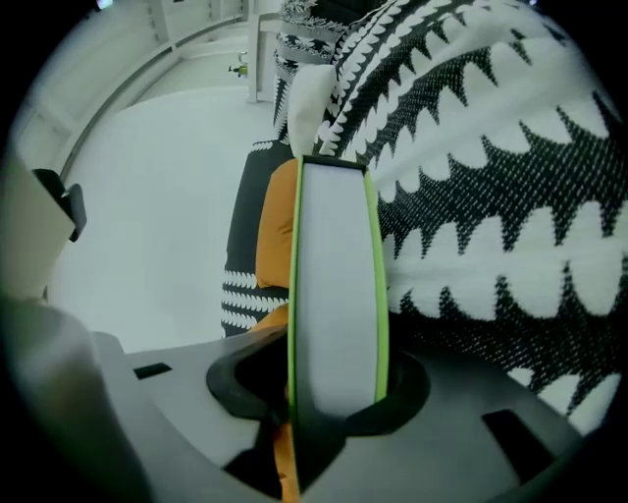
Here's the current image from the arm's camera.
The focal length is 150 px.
[INFO] closer to camera (point column 277, row 238 vs point column 324, row 181): point column 324, row 181
[INFO] sensor-to-point column 250, row 198 distance: 48.1 centimetres
[INFO] spatial distance point column 277, row 238 to point column 238, row 212: 25.9 centimetres
[INFO] point column 274, row 288 camera distance: 42.9 centimetres
[INFO] point column 274, row 288 to point column 324, row 181 straight line: 40.0 centimetres
